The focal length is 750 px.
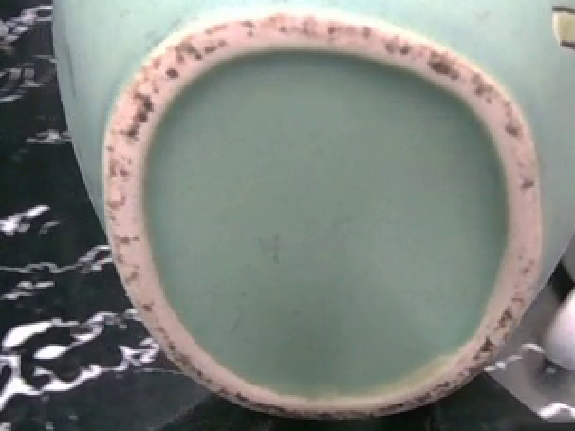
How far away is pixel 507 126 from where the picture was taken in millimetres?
66

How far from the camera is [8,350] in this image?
40.5 cm

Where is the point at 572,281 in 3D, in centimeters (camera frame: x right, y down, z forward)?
(13.3, 3.1, 33.3)

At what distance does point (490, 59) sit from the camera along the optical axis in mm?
66

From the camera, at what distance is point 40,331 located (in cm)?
40.4

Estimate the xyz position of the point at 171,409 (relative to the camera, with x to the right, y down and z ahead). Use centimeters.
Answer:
(-5.4, 9.3, 36.9)

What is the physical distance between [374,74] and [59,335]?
36.5 centimetres

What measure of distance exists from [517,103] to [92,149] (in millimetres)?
43

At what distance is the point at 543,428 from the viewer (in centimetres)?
3.3

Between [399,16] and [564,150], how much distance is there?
24mm

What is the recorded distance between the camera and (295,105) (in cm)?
6.6

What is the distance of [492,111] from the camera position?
65mm

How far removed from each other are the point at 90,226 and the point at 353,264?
362mm

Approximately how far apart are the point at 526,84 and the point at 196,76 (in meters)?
0.030

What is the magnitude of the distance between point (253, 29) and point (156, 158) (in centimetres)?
1.5

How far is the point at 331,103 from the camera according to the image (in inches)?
2.57

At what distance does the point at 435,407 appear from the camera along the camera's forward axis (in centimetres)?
8.7

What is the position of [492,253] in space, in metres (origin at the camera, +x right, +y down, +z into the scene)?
(0.020, 0.004, 0.072)
